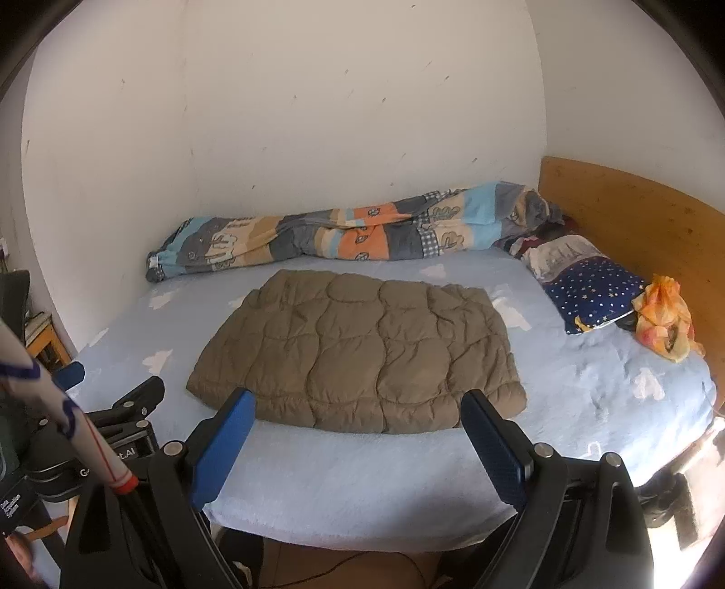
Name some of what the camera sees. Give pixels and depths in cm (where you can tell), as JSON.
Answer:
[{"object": "orange bag", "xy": [664, 317]}, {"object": "wooden headboard", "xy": [635, 213]}, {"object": "starry blue pillow", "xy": [594, 290], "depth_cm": 54.6}]

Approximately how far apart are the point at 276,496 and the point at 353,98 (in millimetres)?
1478

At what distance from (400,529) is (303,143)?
4.845ft

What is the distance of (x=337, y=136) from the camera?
3.810 feet

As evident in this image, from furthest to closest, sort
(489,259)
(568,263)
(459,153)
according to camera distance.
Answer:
1. (459,153)
2. (489,259)
3. (568,263)

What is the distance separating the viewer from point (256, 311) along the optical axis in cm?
49.6

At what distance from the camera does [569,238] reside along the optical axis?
77.2 cm

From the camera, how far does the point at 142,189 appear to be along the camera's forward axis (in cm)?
88.0

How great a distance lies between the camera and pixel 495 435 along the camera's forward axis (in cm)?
8.3

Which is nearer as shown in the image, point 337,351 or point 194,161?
point 337,351

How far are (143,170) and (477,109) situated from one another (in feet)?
5.27

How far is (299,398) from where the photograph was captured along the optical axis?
36.3cm

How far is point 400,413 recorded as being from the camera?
34.2 cm

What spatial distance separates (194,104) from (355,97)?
2.998 feet

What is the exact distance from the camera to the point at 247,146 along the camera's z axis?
1.19 meters

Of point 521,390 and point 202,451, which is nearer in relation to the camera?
point 202,451

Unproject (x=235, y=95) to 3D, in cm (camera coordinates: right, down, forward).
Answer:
(-64.3, -113.8, 102.5)

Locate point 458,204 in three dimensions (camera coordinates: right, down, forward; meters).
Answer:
(0.372, -0.406, 0.940)
